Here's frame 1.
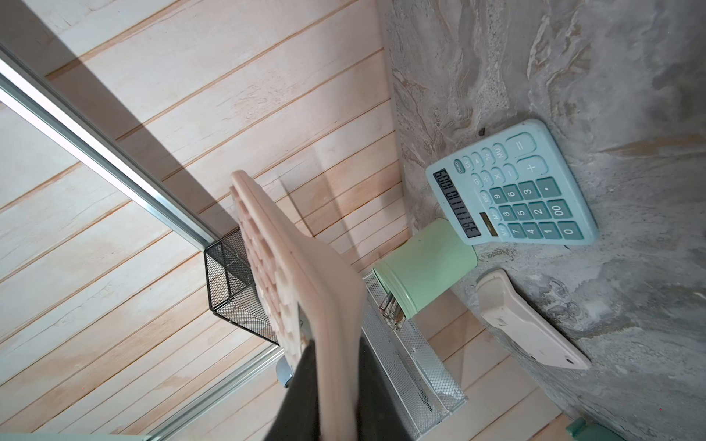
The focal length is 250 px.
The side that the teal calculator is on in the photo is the right.
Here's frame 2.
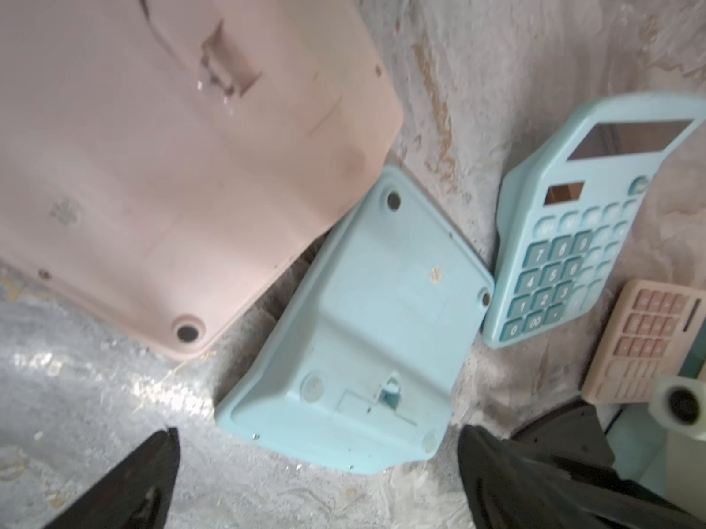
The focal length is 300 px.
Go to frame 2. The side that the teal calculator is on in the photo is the right.
